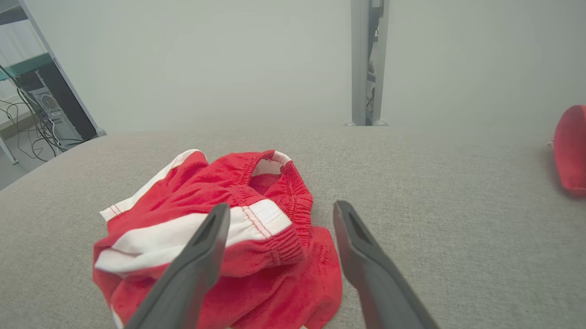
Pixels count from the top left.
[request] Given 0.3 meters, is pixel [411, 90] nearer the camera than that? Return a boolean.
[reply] false
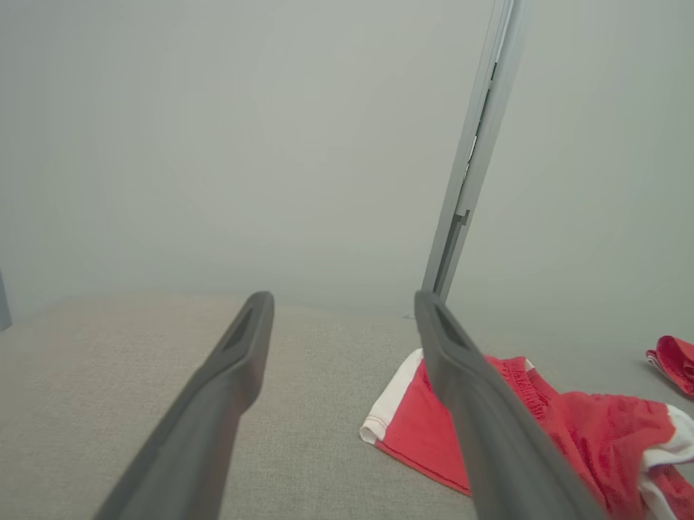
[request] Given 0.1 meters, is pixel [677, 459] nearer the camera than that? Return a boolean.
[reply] false
